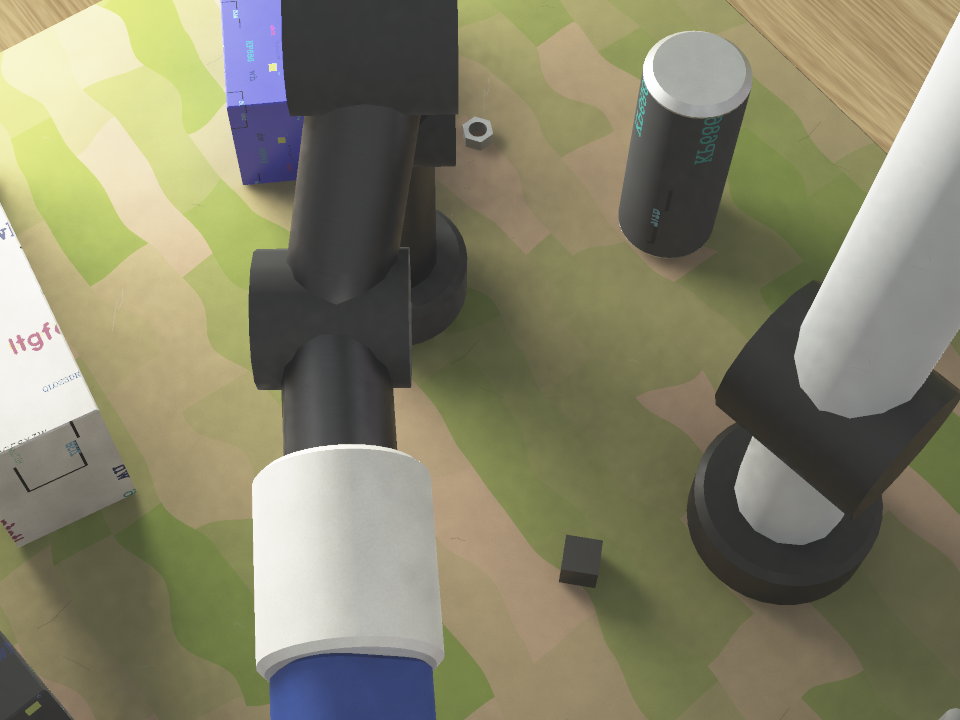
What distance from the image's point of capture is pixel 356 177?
573 mm

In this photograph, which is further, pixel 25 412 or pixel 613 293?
pixel 613 293

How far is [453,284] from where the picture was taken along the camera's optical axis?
789mm

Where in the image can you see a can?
[682,142]

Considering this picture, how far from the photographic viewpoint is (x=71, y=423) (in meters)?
0.683

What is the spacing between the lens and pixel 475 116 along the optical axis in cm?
88.3

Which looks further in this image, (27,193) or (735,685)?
(27,193)

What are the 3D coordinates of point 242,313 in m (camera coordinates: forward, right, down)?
(0.818, -0.128, -0.025)

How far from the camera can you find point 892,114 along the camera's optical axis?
1.858 meters

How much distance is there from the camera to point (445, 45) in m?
0.543

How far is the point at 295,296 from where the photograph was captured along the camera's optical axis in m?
0.598

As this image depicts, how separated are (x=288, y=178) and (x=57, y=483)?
230mm

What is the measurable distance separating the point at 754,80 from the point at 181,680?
0.473m

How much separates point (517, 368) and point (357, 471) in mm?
256

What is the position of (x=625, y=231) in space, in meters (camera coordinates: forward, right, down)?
(0.836, 0.080, -0.071)

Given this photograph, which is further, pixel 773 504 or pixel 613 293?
pixel 613 293

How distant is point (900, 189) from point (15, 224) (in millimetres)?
515

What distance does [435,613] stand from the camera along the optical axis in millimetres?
559
